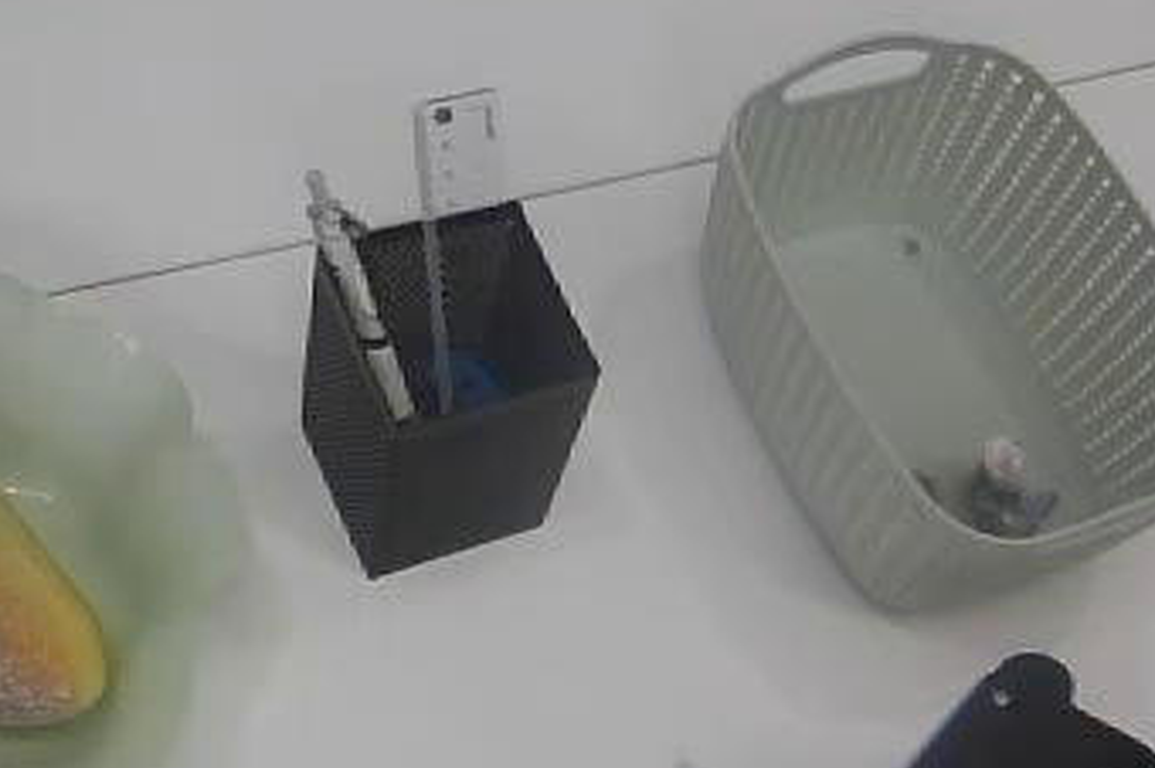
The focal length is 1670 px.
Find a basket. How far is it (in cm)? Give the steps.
Pixel: (935, 270)
Endpoints: (754, 415), (1136, 207)
Size in the image = sqrt((1136 - 754)**2 + (415 - 207)**2) = 435 px
True size ~ 17.6 cm
Distance = focal length * true size / size in the image = 1670 * 17.6 / 435 = 67.6 cm
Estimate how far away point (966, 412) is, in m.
0.719
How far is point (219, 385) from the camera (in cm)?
64.1
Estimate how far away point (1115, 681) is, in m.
0.679
